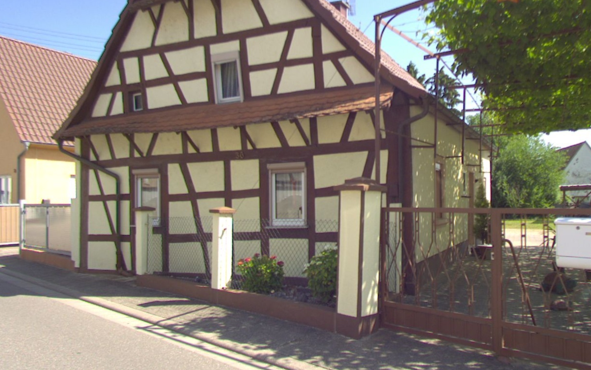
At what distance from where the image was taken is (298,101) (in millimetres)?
8236

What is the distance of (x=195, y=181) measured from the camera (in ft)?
30.7

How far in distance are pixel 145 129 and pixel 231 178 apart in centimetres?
193

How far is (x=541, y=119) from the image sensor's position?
12470mm

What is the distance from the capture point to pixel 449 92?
9.91 metres

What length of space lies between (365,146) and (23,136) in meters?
15.0

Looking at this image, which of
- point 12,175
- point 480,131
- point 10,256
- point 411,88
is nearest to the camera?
point 411,88

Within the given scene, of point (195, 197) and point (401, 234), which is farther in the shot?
point (195, 197)

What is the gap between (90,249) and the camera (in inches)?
417

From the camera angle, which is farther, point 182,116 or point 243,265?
point 182,116

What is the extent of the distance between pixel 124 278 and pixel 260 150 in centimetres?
391

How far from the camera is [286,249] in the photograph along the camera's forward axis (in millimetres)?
8386

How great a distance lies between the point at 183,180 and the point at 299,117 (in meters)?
2.97

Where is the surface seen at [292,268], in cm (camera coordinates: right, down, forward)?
(-4, 139, 833)

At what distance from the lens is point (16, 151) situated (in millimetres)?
18646

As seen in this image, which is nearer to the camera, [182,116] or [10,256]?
[182,116]

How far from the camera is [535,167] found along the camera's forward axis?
4855cm

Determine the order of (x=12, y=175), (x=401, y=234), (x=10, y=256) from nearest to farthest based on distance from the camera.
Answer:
(x=401, y=234) < (x=10, y=256) < (x=12, y=175)

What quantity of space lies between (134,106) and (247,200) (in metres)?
3.37

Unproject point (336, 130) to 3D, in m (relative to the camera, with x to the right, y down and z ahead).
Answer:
(0.70, -0.88, 8.03)

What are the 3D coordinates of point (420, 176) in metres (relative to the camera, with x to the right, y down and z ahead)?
(2.07, -0.15, 7.86)

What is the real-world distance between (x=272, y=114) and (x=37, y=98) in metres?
15.6

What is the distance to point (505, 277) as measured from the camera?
9.16 metres
